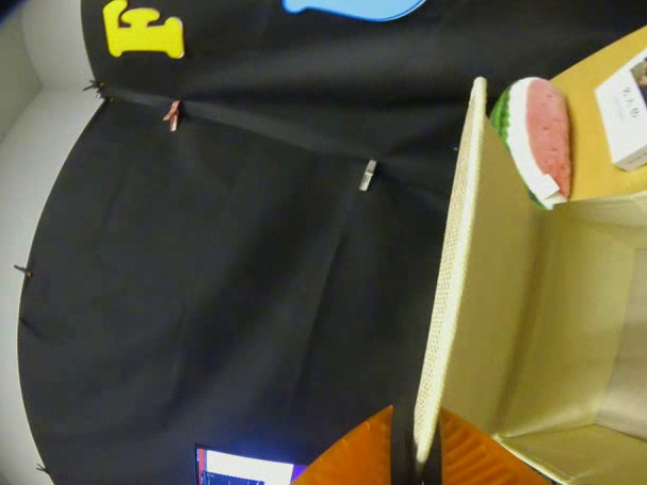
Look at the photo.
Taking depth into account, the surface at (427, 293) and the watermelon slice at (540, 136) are 0.759 m apart.
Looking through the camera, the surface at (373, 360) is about 1.032 m away.
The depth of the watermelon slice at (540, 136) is 0.432 m.
